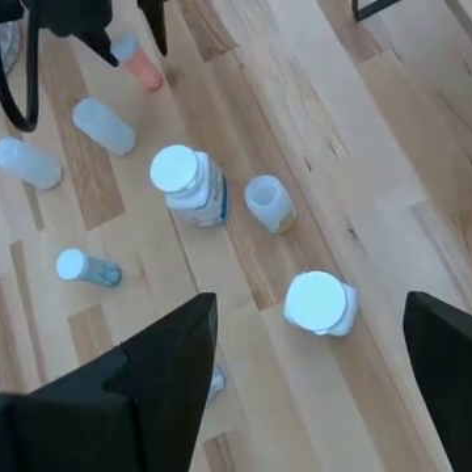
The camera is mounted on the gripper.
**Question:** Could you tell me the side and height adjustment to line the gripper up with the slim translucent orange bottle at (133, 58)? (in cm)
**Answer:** 14.8 centimeters to the left and 7.6 centimeters up

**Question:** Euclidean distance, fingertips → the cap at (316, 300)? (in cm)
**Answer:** 17.3 centimeters

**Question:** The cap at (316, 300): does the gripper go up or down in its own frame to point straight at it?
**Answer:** down

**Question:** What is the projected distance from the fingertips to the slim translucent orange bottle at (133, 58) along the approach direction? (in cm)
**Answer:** 34.4 centimeters

